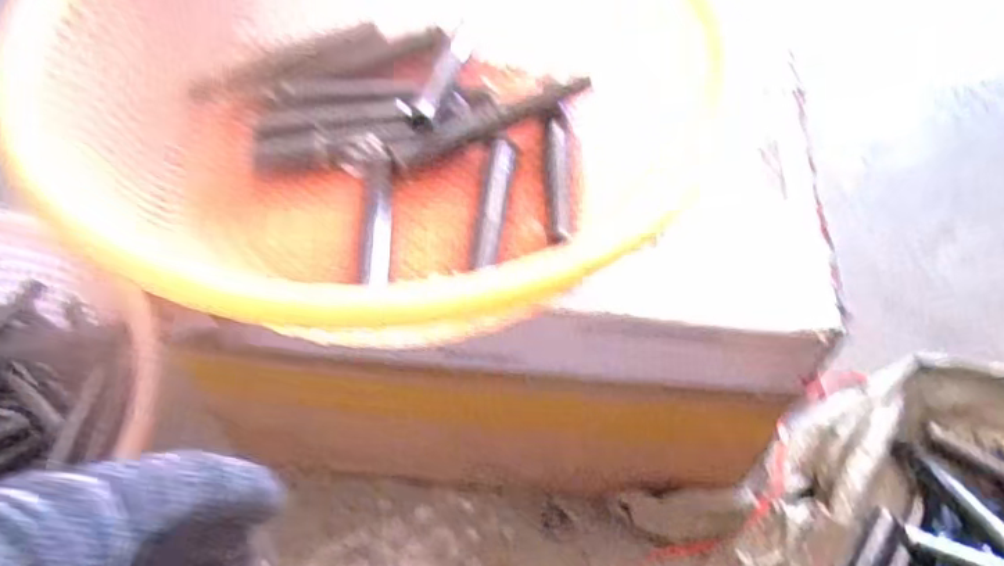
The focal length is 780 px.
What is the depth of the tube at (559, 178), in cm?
52.4
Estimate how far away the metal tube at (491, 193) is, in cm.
50.2
